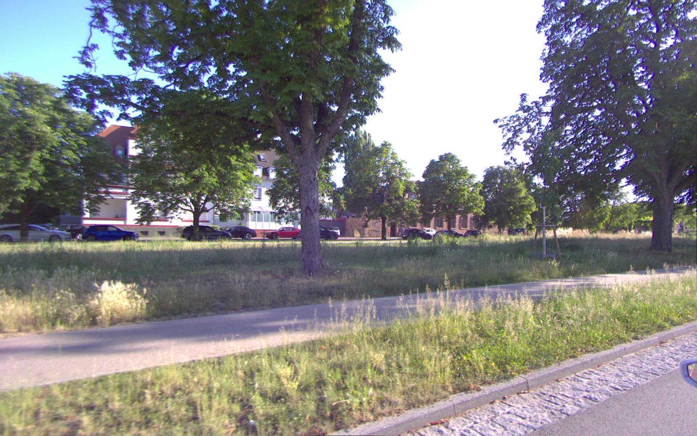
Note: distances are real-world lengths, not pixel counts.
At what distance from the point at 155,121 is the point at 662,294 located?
38.4 feet

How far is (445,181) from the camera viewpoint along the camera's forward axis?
41599mm

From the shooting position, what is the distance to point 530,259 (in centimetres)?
1131

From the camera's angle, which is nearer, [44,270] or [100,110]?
[44,270]

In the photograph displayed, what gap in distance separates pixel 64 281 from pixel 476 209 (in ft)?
145

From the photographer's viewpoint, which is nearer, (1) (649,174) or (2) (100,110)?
(2) (100,110)

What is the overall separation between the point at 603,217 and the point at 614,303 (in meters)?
65.8

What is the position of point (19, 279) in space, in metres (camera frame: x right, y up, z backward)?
(-5.36, -0.91, -5.78)

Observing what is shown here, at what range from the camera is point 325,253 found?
12362 mm

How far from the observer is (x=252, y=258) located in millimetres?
10652

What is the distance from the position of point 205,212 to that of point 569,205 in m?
56.1

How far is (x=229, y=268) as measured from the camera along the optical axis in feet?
24.9

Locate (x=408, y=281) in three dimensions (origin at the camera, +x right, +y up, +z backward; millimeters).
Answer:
(1276, -1296, -7944)

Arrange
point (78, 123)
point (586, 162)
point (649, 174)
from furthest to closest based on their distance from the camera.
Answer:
1. point (78, 123)
2. point (586, 162)
3. point (649, 174)

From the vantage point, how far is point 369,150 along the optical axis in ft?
128

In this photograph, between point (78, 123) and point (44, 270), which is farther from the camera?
point (78, 123)

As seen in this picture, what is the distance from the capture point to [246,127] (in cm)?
993

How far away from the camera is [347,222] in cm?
5792

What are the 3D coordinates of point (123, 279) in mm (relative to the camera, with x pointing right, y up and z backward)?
(-3959, -977, -6217)

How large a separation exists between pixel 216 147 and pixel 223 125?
5.33 ft

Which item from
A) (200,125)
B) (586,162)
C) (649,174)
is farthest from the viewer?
(586,162)

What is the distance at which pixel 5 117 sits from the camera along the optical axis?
21.8m

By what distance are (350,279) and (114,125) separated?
48.6 meters
